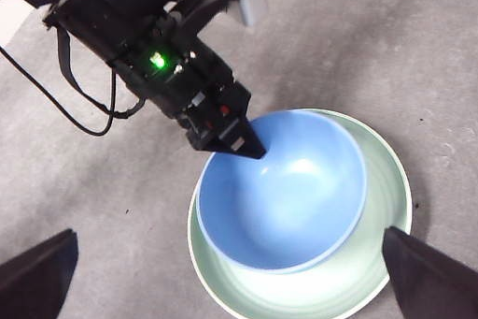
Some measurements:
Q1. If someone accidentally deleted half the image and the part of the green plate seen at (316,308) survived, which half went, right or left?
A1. left

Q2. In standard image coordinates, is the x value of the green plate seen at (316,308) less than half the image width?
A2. no

